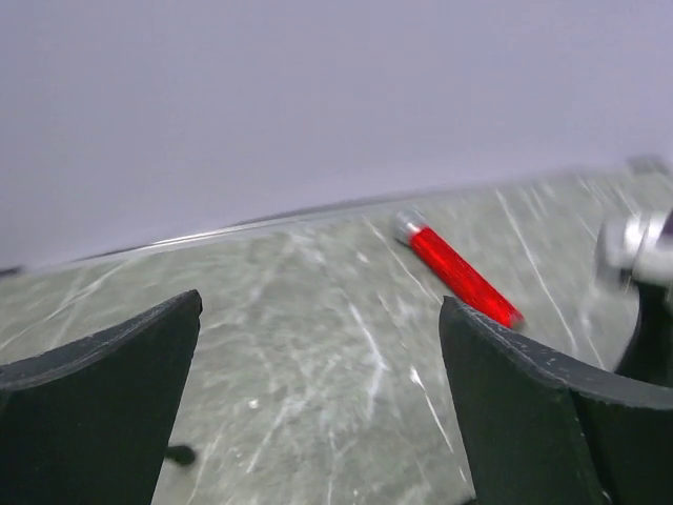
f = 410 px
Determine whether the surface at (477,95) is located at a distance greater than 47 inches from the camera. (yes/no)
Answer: No.
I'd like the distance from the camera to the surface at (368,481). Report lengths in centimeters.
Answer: Its depth is about 37.8 centimeters.
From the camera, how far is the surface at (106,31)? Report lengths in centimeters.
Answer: About 44.5 centimeters.
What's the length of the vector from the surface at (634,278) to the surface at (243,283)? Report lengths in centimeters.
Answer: That's roughly 44.0 centimeters.
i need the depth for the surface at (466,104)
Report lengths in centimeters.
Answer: The surface at (466,104) sits about 61.5 centimeters away.
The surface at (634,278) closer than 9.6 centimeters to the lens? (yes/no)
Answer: No.
